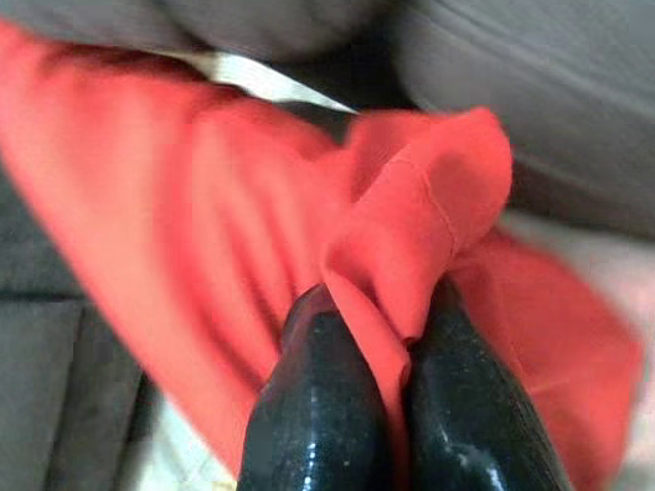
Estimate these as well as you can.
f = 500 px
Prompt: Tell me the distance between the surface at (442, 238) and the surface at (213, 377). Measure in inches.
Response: It comes to 2.5 inches.

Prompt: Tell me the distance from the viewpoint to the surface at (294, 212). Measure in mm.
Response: 116 millimetres from the camera.

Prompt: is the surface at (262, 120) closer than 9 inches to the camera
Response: yes

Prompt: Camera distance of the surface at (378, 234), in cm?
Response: It's roughly 7.0 centimetres from the lens.

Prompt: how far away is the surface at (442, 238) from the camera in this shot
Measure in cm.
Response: It's about 7.2 centimetres away.

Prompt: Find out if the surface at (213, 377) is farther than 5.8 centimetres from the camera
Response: yes

